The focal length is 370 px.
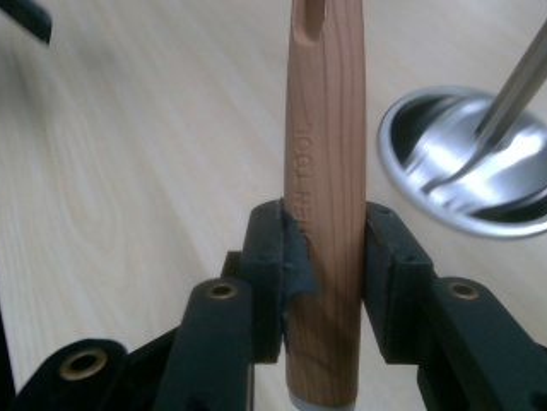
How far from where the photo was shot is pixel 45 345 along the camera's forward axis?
20.0 cm

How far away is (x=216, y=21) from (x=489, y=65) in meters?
0.26

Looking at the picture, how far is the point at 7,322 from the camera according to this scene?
206 millimetres

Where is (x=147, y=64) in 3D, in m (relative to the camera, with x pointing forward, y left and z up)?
(0.327, 0.110, 0.123)

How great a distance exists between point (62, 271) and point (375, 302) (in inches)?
8.06

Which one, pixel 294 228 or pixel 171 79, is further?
pixel 171 79

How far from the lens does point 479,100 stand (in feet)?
0.98

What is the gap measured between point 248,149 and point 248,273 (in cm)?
20.8

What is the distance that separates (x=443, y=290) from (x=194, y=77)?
0.967 feet

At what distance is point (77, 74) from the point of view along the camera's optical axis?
0.32 metres

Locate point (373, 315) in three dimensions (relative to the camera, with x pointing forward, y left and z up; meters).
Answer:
(0.084, -0.023, -0.025)

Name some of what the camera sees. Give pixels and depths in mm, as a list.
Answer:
- wooden handle (325, 161): 85 mm

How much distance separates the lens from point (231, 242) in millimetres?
234

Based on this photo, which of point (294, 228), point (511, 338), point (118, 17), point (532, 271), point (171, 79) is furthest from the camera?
point (118, 17)

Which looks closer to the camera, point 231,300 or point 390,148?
point 231,300

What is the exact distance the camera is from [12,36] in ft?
1.13

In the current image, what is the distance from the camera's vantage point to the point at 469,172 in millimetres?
260

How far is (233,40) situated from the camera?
347mm
